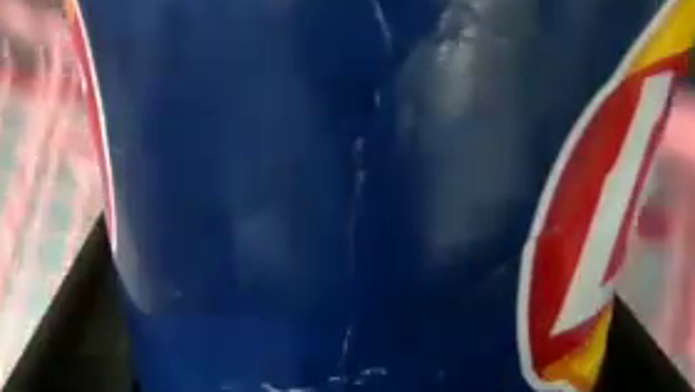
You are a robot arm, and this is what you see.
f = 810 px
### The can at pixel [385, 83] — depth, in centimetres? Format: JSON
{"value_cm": 4.8}

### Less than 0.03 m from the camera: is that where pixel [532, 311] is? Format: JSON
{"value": false}

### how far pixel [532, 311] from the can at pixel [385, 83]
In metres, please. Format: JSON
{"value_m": 0.021}

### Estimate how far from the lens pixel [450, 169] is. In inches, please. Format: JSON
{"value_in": 2.0}

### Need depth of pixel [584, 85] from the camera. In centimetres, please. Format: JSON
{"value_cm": 5.2}

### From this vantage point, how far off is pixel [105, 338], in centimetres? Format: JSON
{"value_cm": 7.8}

